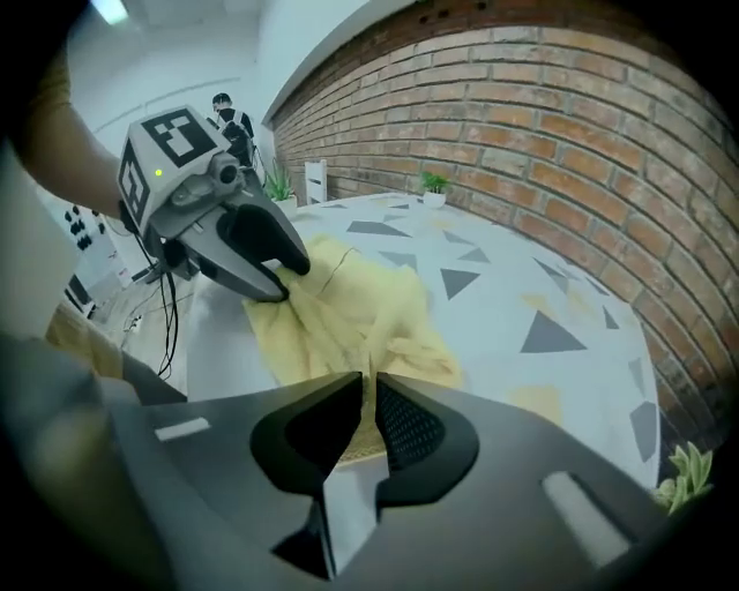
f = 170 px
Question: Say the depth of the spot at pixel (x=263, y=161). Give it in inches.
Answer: I'd say 66.8 in.

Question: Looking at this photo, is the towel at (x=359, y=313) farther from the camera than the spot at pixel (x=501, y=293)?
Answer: no

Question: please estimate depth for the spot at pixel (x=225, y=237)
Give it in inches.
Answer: 4.5 in.

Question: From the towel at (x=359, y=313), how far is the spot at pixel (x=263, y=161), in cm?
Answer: approx 265.2 cm

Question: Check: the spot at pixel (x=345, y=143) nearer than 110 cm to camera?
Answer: yes

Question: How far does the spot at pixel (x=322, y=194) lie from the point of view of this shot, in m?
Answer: It's about 0.924 m away.

